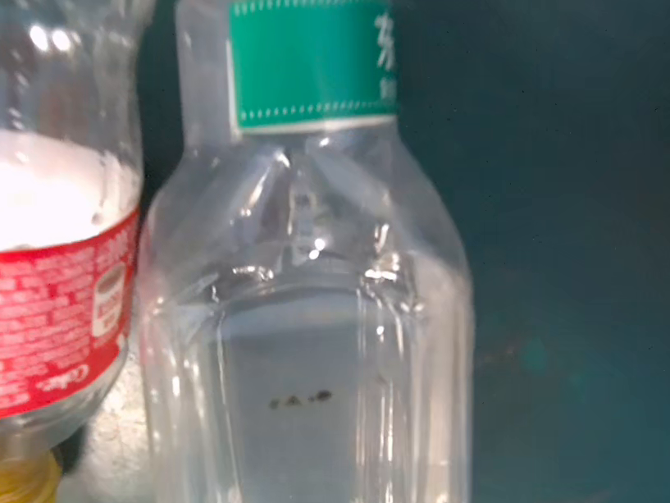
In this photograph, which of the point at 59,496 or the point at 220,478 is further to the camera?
the point at 59,496

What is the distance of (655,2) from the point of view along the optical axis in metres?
0.137

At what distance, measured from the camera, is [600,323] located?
0.154m

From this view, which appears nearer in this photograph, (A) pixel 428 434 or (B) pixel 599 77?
(A) pixel 428 434

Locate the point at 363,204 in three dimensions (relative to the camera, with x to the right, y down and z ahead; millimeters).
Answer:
(4, -7, 87)

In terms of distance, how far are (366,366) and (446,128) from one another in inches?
2.74

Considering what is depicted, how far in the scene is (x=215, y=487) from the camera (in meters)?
0.091

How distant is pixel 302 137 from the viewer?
8.9cm

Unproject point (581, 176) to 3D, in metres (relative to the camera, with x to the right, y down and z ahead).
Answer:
(0.057, -0.016, 0.144)

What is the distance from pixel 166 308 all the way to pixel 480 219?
86mm

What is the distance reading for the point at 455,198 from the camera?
0.142 m

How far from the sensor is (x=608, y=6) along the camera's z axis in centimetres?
13.6

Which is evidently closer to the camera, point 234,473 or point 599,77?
point 234,473

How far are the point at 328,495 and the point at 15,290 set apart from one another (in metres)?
0.060

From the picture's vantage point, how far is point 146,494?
0.498 ft

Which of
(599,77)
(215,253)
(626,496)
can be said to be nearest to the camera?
(215,253)

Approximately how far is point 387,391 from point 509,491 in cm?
9.5

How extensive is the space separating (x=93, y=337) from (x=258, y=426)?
0.036 metres

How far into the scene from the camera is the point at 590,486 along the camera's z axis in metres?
0.165

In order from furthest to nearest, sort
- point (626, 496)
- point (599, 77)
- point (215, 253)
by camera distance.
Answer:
point (626, 496) > point (599, 77) > point (215, 253)

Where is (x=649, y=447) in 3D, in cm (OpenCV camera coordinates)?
(8.3, 5.0, 16.4)

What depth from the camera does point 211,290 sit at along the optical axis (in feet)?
0.281

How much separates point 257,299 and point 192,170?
2.3cm
